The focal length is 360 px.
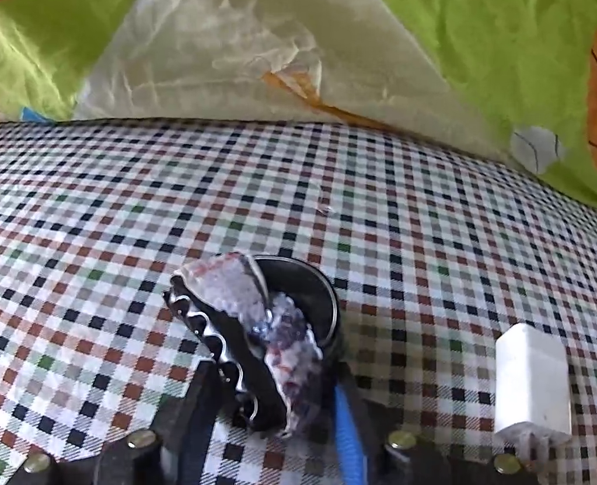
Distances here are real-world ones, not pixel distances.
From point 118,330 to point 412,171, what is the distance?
0.215m

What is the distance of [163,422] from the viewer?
77mm

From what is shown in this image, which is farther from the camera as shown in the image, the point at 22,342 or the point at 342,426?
the point at 22,342

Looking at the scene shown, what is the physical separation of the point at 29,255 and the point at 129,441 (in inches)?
5.39

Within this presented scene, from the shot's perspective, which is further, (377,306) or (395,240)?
(395,240)

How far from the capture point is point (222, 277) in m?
0.118

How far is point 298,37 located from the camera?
0.215m

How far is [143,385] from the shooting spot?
11.6 centimetres

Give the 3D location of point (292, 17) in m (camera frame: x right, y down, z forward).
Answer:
(-0.001, -0.152, 0.206)

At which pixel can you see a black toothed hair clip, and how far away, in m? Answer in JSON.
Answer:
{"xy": [248, 327], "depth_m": 0.109}

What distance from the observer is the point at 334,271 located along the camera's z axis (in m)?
0.171

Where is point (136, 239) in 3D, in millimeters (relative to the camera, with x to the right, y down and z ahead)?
(-81, -3, 167)

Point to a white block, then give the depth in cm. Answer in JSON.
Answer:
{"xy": [530, 386], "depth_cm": 11.3}

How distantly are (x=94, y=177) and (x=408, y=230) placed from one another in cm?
19.6

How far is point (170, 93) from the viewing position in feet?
0.762

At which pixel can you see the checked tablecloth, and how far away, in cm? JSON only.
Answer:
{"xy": [79, 246], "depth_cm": 15.8}

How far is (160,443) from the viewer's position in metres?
0.068

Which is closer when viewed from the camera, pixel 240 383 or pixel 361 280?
pixel 240 383

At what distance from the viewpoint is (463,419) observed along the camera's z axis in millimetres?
122

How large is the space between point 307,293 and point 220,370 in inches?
1.53
